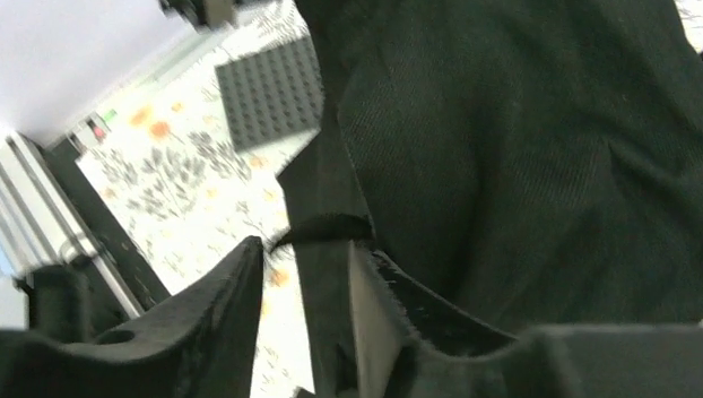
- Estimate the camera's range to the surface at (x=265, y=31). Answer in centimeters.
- 62.6 cm from the camera.
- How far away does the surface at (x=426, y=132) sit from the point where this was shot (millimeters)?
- I'd estimate 151 mm.
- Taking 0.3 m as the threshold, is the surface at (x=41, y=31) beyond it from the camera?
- Yes.
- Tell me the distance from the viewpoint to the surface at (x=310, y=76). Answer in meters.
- It's 0.581 m away.
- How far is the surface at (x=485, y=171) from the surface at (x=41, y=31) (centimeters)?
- They're about 59.0 cm apart.
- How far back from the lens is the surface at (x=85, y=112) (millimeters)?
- Estimated at 636 mm.
